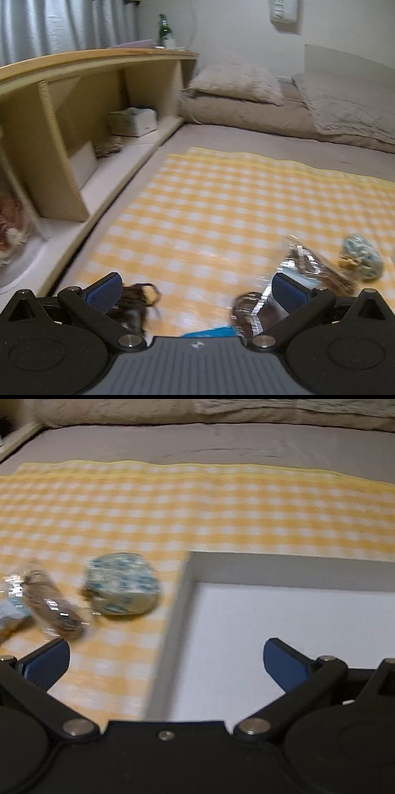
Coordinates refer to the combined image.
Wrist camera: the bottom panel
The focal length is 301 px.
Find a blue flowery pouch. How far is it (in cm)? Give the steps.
Pixel: (121, 584)
Edges: (82, 584), (160, 584)
Size in the image = 160 - 82 = 78 px
Real size: about 9.5 cm
Depth = focal length * real size / size in the image = 301 * 9.5 / 78 = 36.7 cm
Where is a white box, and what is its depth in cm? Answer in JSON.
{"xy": [303, 569], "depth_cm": 32.9}
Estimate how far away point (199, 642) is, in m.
0.315
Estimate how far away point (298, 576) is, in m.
0.336
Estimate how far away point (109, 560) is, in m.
0.371
